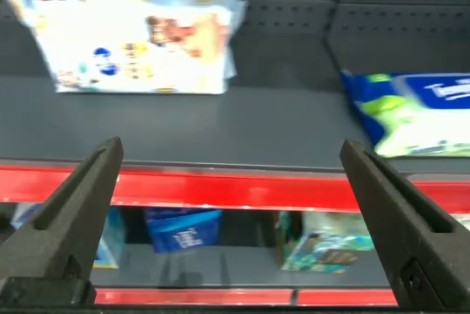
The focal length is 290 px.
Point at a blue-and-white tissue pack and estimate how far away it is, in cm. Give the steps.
Location: (124, 46)
Opposite edges: (39, 47), (228, 47)
Size in pixels = 228 − 39 = 189 px
Real size ≈ 20.8 cm
Depth = focal length × real size ÷ size in pixels = 290 × 20.8 ÷ 189 = 31.9 cm
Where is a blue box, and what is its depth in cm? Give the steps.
Location: (184, 228)
Opposite edges: (149, 230), (218, 230)
Size in pixels = 218 − 149 = 69 px
Real size ≈ 14.9 cm
Depth = focal length × real size ÷ size in pixels = 290 × 14.9 ÷ 69 = 62.6 cm
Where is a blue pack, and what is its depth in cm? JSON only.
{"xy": [421, 109], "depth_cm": 30.2}
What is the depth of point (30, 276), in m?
0.064
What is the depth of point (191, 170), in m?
0.294
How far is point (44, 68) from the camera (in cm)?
40.2
